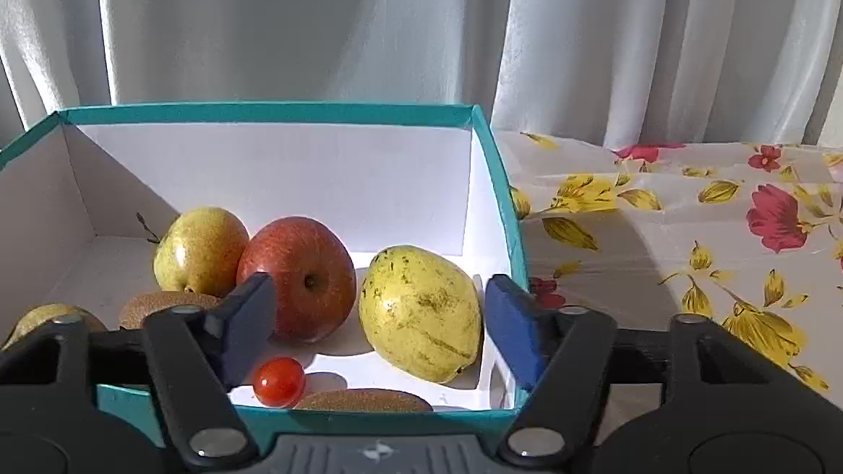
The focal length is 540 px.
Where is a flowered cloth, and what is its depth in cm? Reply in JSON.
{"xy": [818, 255], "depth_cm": 31.7}
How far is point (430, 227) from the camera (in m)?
0.348
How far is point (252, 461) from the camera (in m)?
0.055
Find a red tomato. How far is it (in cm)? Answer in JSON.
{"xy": [280, 382], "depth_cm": 24.5}
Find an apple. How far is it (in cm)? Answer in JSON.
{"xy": [307, 261], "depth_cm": 27.5}
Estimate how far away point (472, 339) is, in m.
0.250
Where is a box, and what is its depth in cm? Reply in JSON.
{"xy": [54, 222], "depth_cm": 33.0}
